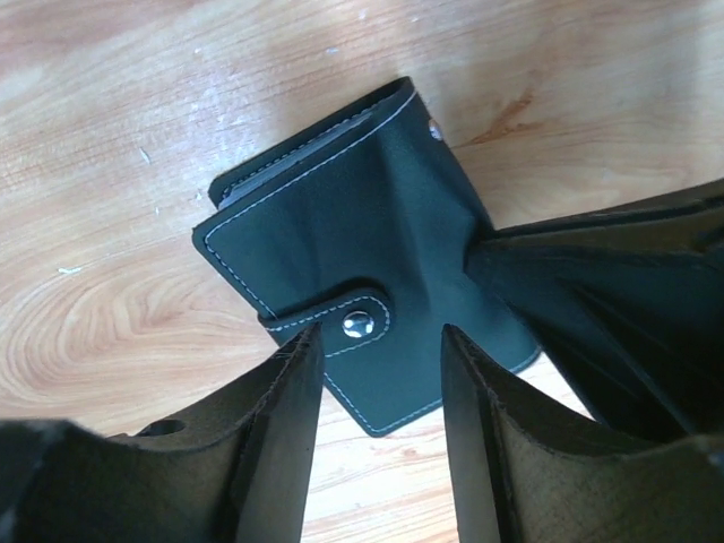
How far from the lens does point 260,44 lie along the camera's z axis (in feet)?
0.457

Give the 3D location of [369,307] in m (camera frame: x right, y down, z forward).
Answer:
(0.003, 0.011, 0.157)

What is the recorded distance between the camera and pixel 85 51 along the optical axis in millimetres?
138

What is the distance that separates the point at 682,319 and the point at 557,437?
0.166 feet

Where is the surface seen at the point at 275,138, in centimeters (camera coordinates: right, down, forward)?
(-2.6, -4.1, 15.1)

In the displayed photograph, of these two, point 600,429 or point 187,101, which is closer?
point 600,429

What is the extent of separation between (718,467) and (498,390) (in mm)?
63

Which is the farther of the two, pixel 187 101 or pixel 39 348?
pixel 39 348

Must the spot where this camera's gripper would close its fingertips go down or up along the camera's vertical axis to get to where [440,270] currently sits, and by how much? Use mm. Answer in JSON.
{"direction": "up", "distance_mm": 19}

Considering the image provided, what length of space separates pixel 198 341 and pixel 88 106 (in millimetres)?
84

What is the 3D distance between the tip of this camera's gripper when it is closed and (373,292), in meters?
0.014

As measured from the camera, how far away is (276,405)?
0.085 metres

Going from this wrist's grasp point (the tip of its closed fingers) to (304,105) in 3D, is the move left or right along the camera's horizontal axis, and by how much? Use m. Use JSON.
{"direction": "left", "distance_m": 0.023}

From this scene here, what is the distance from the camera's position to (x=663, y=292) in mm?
98

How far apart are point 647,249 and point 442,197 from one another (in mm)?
63

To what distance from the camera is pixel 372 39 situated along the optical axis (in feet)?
0.460

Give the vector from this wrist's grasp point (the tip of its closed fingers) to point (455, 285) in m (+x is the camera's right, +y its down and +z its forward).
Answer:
(0.025, -0.014, 0.010)

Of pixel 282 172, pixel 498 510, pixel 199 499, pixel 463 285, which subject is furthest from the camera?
pixel 463 285

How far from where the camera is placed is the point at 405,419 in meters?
0.180

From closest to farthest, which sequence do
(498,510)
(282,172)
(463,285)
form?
(498,510)
(282,172)
(463,285)

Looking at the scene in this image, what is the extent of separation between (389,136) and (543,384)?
5.05 inches

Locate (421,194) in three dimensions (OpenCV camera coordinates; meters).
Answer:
(0.018, -0.023, 0.145)

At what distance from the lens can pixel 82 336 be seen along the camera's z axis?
0.178m

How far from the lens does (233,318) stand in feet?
0.585

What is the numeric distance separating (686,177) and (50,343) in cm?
23.2

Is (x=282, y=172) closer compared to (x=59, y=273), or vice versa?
(x=282, y=172)

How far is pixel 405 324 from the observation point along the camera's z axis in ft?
0.535
